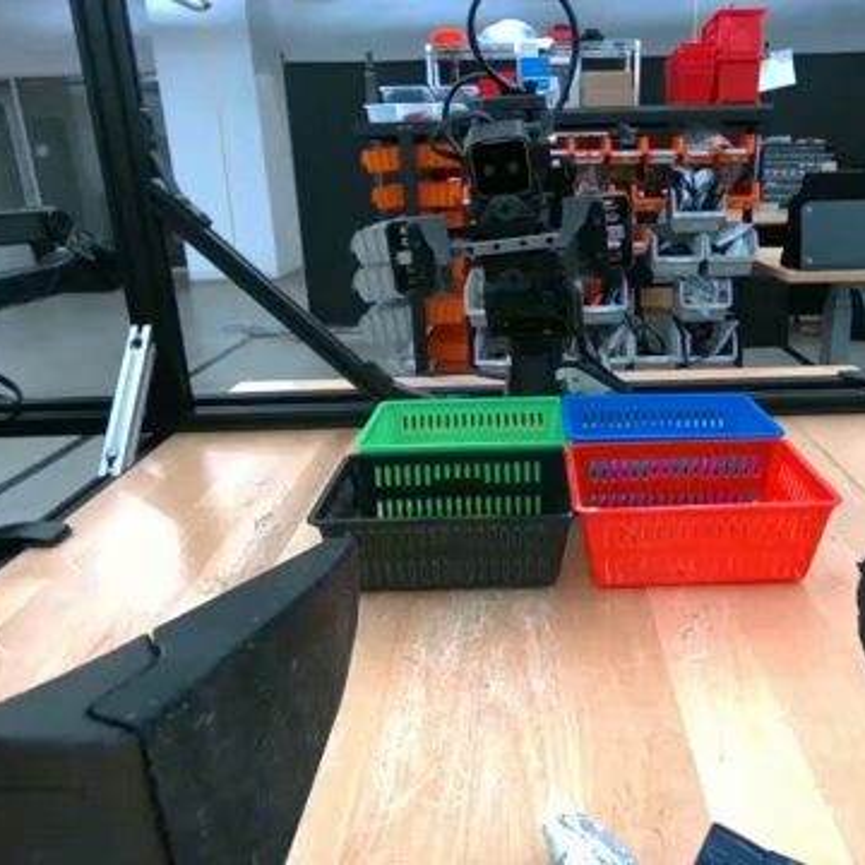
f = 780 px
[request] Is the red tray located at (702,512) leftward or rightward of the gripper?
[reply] right
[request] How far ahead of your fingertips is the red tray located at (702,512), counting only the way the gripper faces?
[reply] 29 centimetres
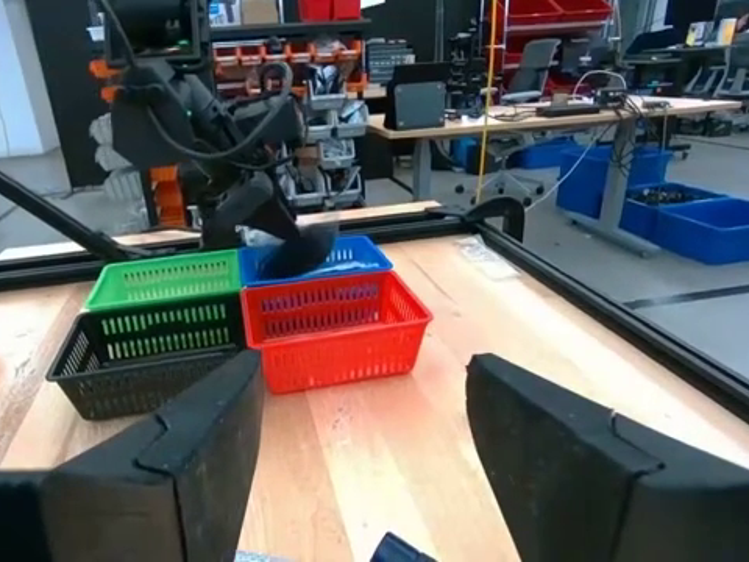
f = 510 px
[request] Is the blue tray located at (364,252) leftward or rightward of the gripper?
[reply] right
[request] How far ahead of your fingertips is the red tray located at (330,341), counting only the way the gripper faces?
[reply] 26 centimetres
